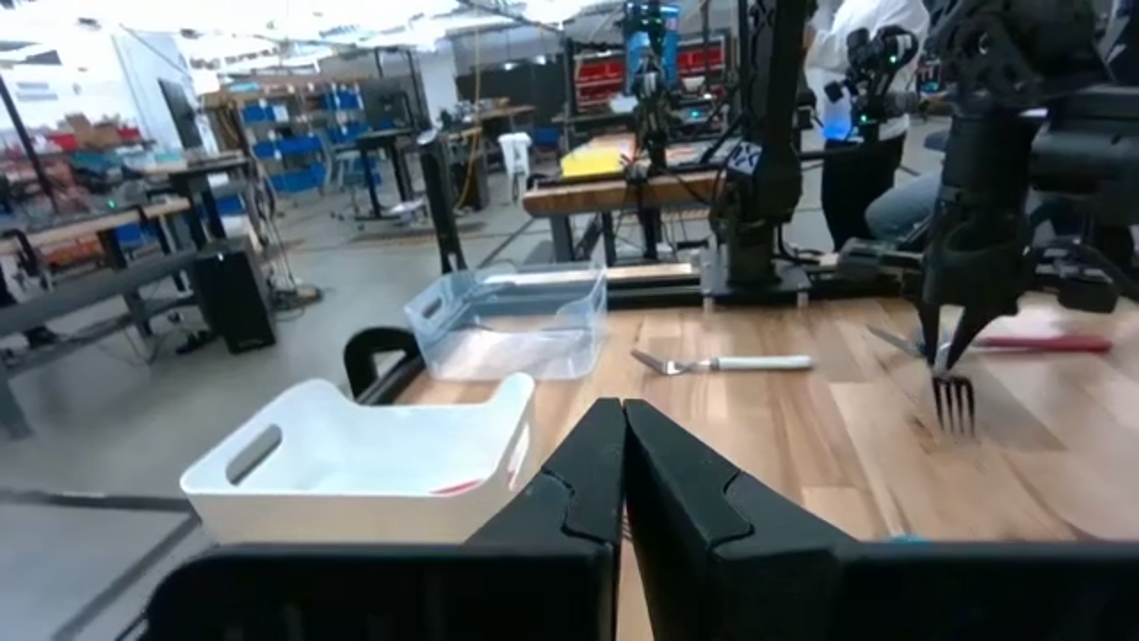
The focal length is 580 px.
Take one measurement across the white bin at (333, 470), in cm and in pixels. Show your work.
True span ≈ 20.9 cm
Opposite edges: (192, 466), (530, 457)
Span in pixels = √((530 − 192)² + (466 − 457)²) = 338 px
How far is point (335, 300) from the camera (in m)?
3.975
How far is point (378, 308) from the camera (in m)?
3.711
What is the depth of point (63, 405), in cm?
290.2
